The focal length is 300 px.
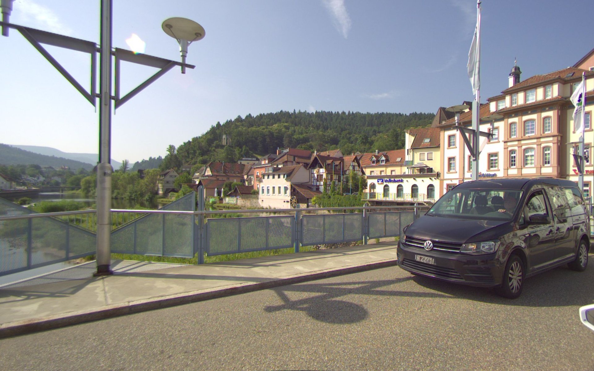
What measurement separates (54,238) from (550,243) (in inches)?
343

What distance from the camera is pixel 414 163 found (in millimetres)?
57863

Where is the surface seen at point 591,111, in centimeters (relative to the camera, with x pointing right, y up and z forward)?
(2752, 695, 2873)

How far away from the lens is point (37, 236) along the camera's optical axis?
516cm

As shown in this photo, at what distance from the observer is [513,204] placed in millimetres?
5785

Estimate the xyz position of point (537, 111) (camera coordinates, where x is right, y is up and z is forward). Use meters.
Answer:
(24.78, 7.60, 31.69)

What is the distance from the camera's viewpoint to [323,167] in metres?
61.3

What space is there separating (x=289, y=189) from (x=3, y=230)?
63.8 meters

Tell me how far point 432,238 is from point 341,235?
3063 millimetres

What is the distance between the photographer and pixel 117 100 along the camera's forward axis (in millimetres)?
5327

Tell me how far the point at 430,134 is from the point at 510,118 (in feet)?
82.6

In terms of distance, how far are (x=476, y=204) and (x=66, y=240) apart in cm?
837

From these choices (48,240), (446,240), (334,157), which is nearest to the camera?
(446,240)

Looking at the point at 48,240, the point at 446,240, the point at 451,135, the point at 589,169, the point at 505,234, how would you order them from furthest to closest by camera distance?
the point at 451,135 → the point at 589,169 → the point at 48,240 → the point at 446,240 → the point at 505,234

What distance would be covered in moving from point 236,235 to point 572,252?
22.6ft

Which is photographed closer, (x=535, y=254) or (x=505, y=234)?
(x=505, y=234)

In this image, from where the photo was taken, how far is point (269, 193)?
242 feet

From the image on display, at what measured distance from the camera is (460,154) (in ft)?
131

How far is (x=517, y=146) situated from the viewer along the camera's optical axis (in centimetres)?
3325

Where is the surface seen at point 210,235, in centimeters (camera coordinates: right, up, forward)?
(-178, -92, 610)

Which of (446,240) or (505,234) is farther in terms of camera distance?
(446,240)

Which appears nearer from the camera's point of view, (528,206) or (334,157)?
(528,206)

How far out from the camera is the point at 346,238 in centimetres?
814
